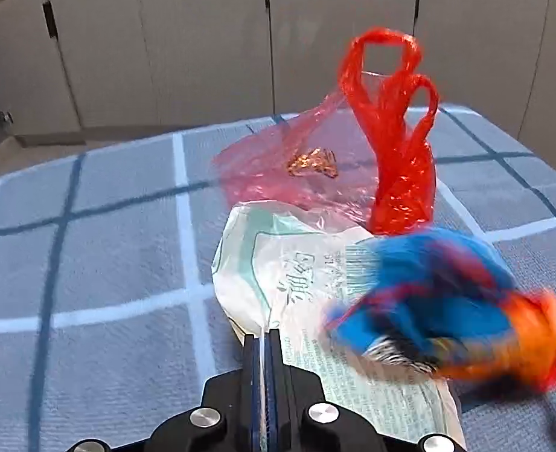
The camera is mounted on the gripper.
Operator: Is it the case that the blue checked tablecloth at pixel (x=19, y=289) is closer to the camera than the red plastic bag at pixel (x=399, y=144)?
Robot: No
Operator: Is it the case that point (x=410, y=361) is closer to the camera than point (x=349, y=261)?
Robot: Yes
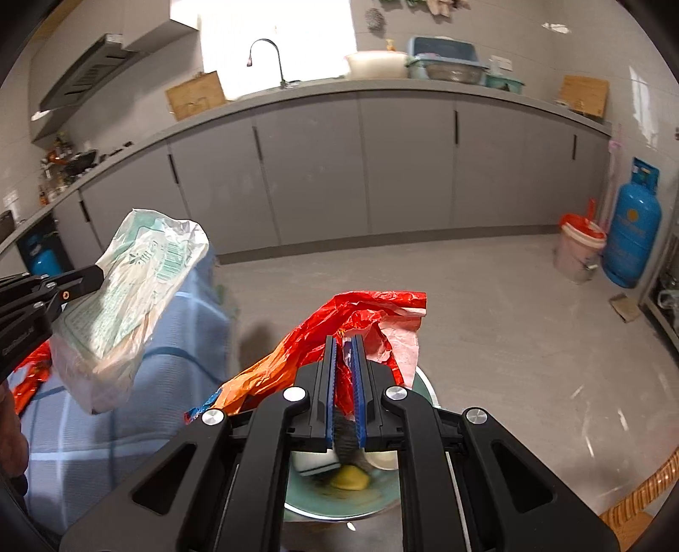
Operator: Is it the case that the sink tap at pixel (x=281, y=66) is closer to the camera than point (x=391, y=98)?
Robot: No
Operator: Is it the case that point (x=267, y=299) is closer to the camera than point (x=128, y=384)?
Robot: No
